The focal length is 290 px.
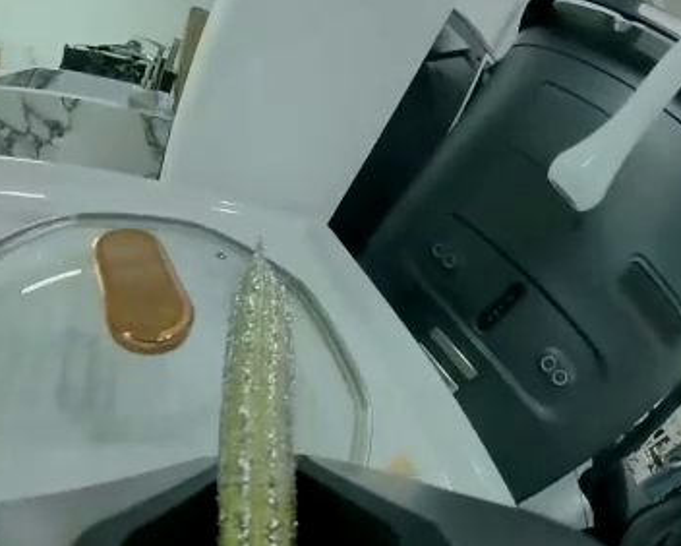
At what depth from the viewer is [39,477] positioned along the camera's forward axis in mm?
65

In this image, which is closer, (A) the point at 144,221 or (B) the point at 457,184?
(A) the point at 144,221

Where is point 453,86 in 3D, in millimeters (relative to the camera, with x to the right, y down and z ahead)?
(295, -459, 679)

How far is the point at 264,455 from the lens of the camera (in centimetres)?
6.1

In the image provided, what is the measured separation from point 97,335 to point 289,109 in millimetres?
319

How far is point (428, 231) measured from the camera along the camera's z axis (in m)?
0.516

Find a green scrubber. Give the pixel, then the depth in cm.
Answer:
(258,407), 6.9 cm

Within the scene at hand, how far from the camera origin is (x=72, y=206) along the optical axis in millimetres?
191

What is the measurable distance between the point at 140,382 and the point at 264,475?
4.74 inches

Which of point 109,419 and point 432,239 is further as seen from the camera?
point 432,239

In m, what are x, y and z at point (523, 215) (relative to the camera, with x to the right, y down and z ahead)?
(0.268, -0.086, 0.415)

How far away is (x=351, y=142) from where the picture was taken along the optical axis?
0.399 metres

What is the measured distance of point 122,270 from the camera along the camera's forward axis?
4.15 inches

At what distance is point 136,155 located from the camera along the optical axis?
0.504 metres

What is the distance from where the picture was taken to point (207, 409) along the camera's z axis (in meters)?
0.142

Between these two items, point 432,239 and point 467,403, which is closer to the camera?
point 467,403

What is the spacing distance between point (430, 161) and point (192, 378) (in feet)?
1.770

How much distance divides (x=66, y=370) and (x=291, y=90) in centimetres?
35.4
